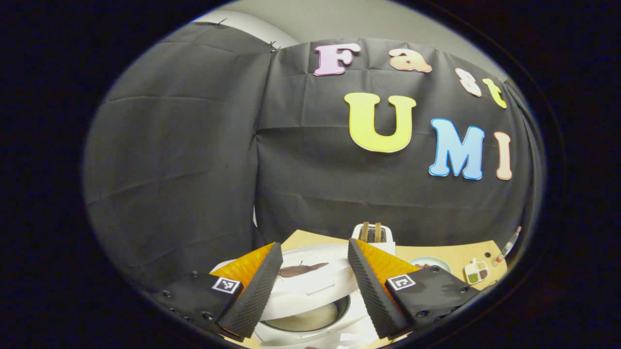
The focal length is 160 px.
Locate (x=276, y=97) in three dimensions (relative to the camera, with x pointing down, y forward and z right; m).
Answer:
(-0.581, 0.855, -0.226)

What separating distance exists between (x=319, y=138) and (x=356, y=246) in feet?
2.31

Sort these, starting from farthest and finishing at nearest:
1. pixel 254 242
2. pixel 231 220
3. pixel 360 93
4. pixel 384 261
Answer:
pixel 254 242 → pixel 231 220 → pixel 360 93 → pixel 384 261

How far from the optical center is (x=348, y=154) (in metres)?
0.71

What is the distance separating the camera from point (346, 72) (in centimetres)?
67.4

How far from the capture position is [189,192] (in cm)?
57.0

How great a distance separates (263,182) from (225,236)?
0.46 m

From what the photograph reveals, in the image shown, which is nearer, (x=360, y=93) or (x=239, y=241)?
(x=360, y=93)

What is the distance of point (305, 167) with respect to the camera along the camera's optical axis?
2.644 feet

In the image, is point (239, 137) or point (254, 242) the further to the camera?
point (254, 242)

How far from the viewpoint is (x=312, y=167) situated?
78.9 centimetres

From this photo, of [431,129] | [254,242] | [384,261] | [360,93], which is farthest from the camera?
[254,242]

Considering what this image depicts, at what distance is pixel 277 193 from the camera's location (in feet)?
2.92

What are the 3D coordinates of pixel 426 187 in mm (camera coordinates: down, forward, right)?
(56, 580, 537)

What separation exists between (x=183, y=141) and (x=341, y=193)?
32.25 inches

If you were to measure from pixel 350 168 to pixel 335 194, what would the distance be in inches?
6.30

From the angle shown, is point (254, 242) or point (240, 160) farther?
point (254, 242)

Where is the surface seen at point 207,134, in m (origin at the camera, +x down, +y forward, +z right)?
(-0.242, 0.623, -0.522)

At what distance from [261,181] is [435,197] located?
0.98 metres

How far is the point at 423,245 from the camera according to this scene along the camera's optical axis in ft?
1.95

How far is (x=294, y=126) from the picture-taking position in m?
0.82

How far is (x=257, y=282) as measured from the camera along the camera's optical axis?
0.07 m

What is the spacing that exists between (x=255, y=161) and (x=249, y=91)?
520 millimetres
